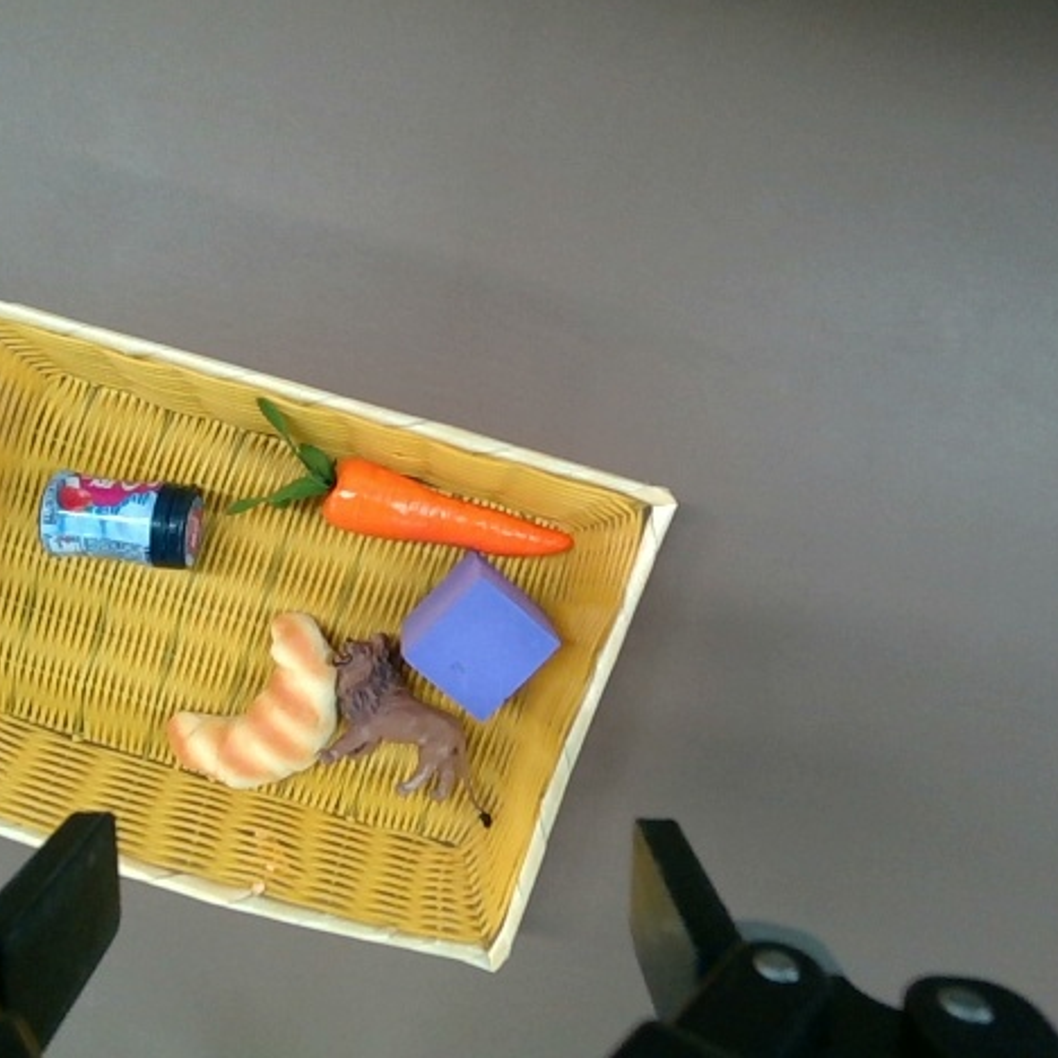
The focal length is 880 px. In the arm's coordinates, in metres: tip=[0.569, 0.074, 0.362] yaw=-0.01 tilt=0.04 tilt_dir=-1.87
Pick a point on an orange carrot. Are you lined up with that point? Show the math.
Orange carrot: at (378, 503)
Spot straight below the gripper: (423, 537)
Offset right in the image ~ -0.024 m
Offset up in the image ~ 0.021 m
Image right, in the arm's axes = (cos(yaw), sin(yaw)) = (cos(-0.01), sin(-0.01)) = (1.000, -0.010)
Image up, in the arm's axes = (-sin(yaw), cos(yaw)) = (0.010, 1.000)
Move = offset right * image right + offset up * image up = -0.024 * (1.000, -0.010) + 0.021 * (0.010, 1.000) = (-0.024, 0.021) m
Target = tip + move = (0.569, 0.074) + (-0.024, 0.021) = (0.545, 0.095) m
Length of the move = sqrt((-0.024)**2 + 0.021**2) = 0.032 m
Lined up (within 0.02 m)? 0.032 >= 0.02, so no
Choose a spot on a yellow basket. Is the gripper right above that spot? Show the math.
Yellow basket: at (32, 672)
Spot straight below the gripper: (423, 537)
Offset right in the image ~ -0.239 m
Offset up in the image ~ -0.084 m
Image right, in the arm's axes = (cos(yaw), sin(yaw)) = (cos(-0.01), sin(-0.01)) = (1.000, -0.010)
Image up, in the arm's axes = (-sin(yaw), cos(yaw)) = (0.010, 1.000)
Move = offset right * image right + offset up * image up = -0.239 * (1.000, -0.010) + (-0.084) * (0.010, 1.000) = (-0.240, -0.082) m
Target = tip + move = (0.569, 0.074) + (-0.240, -0.082) = (0.329, -0.008) m
Length of the move = sqrt((-0.240)**2 + (-0.082)**2) = 0.254 m
Lined up (within 0.02 m)? 0.254 >= 0.02, so no
